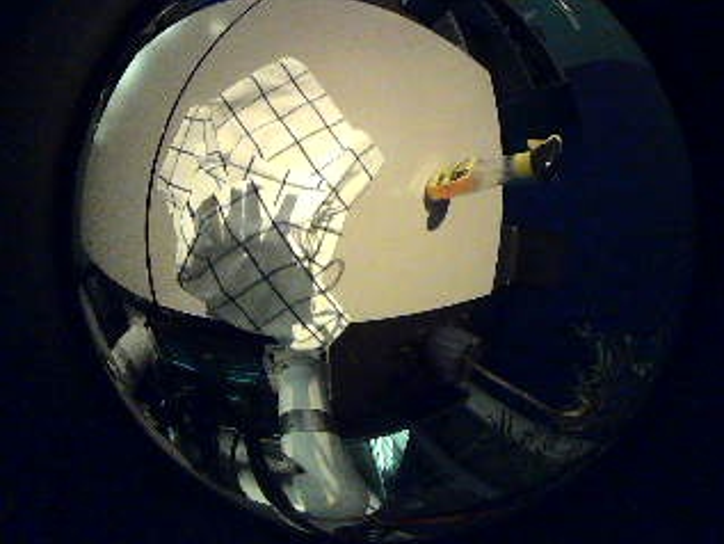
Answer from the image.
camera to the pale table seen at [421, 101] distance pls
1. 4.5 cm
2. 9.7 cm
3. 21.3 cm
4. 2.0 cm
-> 3. 21.3 cm
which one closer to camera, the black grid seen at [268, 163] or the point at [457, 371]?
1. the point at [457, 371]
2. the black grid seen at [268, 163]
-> 2. the black grid seen at [268, 163]
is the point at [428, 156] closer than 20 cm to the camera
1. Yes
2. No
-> 2. No
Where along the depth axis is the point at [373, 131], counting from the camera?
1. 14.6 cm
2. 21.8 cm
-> 2. 21.8 cm
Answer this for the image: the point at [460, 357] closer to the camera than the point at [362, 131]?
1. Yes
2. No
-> 2. No
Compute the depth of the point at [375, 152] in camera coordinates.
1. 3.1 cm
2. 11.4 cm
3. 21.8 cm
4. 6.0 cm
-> 3. 21.8 cm
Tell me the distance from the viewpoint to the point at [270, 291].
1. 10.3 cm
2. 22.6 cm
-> 2. 22.6 cm
